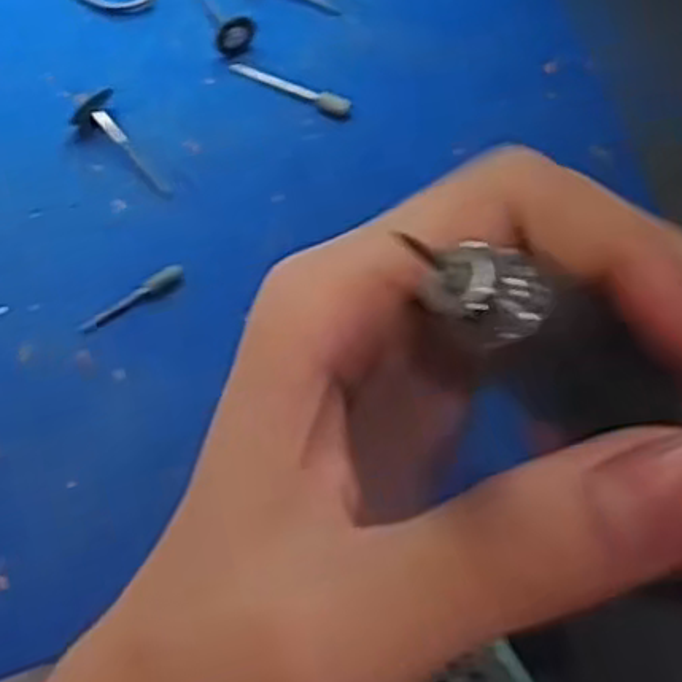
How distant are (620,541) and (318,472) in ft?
0.18

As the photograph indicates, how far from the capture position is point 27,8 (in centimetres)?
39.7

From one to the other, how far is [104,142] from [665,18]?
0.35 metres

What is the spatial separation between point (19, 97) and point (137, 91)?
0.152 feet

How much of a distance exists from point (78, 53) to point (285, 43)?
0.09 m

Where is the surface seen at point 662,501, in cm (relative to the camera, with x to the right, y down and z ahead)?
(4.2, 2.0, 14.4)

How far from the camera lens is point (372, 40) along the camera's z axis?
41.5 centimetres

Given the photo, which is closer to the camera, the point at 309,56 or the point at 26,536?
the point at 26,536

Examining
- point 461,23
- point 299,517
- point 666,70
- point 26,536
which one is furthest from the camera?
point 666,70

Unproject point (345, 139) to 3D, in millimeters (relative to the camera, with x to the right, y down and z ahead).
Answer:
(2, -80, 398)

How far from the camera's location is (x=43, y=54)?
391 mm

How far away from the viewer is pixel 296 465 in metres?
0.18

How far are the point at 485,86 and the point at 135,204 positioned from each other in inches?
6.01

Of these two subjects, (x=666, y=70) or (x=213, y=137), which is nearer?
(x=213, y=137)

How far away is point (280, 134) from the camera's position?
0.40m

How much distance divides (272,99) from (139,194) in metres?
0.07

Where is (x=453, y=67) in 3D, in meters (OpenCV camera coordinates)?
(0.047, -0.113, 0.415)

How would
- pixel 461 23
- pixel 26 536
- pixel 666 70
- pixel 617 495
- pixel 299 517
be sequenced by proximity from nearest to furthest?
pixel 617 495 < pixel 299 517 < pixel 26 536 < pixel 461 23 < pixel 666 70

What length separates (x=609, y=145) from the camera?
409 mm

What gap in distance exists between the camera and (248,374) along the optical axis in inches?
7.48

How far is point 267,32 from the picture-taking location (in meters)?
0.41

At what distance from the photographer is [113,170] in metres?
0.38

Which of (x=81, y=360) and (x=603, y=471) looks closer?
(x=603, y=471)
